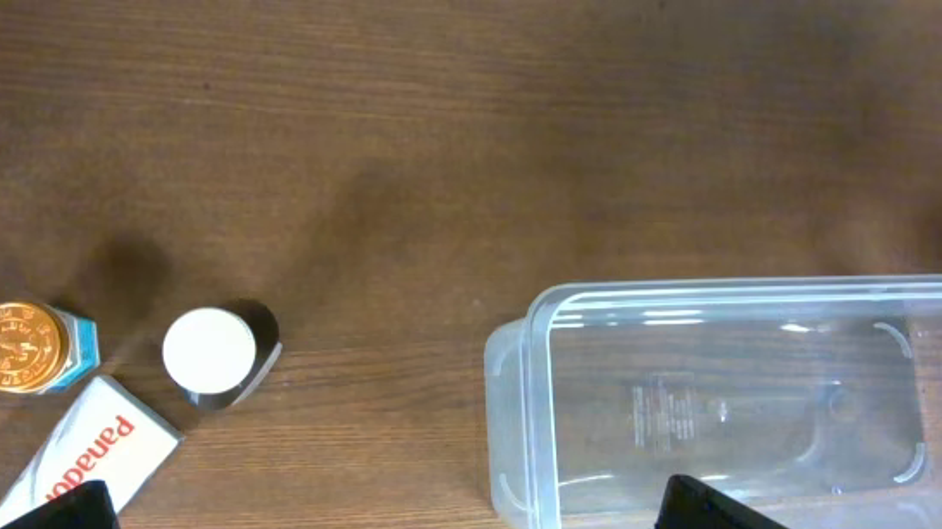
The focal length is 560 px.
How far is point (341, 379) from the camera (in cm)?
30.9
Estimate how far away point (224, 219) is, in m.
0.31
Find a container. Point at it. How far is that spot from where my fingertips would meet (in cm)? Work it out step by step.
Where the fingertips would meet: pixel (387, 509), depth: about 9.5 cm
Container: pixel (33, 347), depth: about 23.8 cm
Ahead = object depth - fingertip depth = 23.8 - 9.5 = 14.3 cm
Right of the fingertips: about -15.3 cm
Down from the fingertips: about -1.8 cm
Straight-line distance = sqrt(ahead^2 + right^2 + down^2) = sqrt(14.3^2 + (-15.3)^2 + (-1.8)^2) = 21.0 cm
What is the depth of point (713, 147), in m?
0.36
